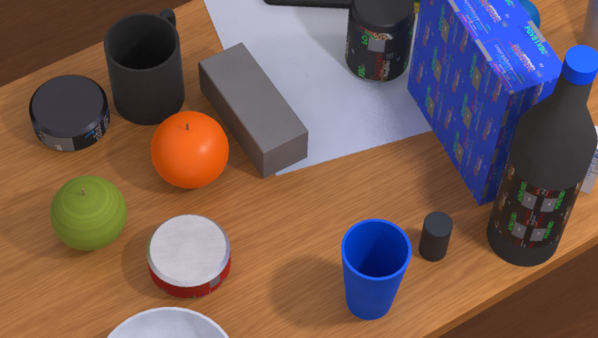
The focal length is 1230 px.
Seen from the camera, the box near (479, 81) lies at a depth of 1.21 m.
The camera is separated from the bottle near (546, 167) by 1.13 m.
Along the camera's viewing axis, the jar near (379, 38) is 1.34 m out.
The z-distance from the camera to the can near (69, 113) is 1.33 m.
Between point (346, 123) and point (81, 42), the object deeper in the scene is point (81, 42).
